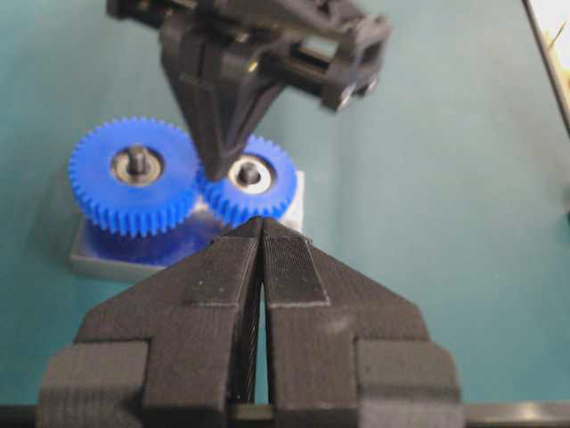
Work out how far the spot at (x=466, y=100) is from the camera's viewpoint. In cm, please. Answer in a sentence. The spot at (x=466, y=100) appears at a camera distance of 49.1 cm.
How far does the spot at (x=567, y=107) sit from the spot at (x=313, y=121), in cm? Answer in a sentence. The spot at (x=313, y=121) and the spot at (x=567, y=107) sit about 24.4 cm from each other.
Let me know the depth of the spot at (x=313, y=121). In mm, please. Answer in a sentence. Seen from the camera, the spot at (x=313, y=121) lies at a depth of 444 mm.
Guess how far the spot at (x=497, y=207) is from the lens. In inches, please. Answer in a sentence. From the lens, the spot at (x=497, y=207) is about 16.5 in away.
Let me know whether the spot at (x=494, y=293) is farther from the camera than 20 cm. Yes
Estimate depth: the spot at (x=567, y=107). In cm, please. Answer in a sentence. The estimated depth of the spot at (x=567, y=107) from the camera is 50.9 cm.
